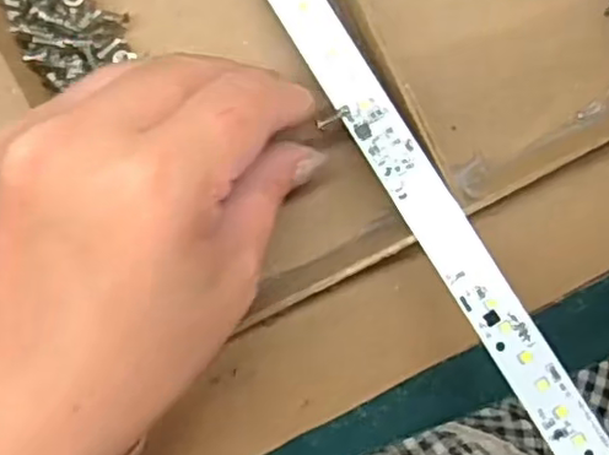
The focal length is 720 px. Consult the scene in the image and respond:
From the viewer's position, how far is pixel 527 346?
0.760 ft

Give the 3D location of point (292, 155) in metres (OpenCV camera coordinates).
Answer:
(-0.003, -0.024, 0.237)

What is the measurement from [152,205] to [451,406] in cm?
16.7

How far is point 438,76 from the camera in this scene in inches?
10.48

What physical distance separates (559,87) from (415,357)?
120 mm

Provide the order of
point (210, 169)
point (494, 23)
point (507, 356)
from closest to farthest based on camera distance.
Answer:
1. point (210, 169)
2. point (507, 356)
3. point (494, 23)

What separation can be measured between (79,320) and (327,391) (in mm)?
131

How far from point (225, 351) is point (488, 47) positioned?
15.3 centimetres

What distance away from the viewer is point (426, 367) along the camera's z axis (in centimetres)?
28.2

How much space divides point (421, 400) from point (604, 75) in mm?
148

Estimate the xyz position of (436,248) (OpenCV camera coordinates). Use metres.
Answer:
(0.044, 0.007, 0.237)

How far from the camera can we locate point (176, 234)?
173 mm

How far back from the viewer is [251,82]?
0.646 feet

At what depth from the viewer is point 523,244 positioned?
0.911 ft

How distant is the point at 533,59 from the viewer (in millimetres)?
267

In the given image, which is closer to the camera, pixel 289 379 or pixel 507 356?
pixel 507 356

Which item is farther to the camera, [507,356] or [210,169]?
[507,356]

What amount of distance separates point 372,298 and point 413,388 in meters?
0.040

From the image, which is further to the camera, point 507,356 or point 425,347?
point 425,347

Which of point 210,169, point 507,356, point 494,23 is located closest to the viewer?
point 210,169

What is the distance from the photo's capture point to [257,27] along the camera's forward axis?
26.4 cm

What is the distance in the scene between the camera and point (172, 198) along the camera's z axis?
0.170m

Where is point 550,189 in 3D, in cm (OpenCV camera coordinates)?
(9.8, -1.5, 27.5)
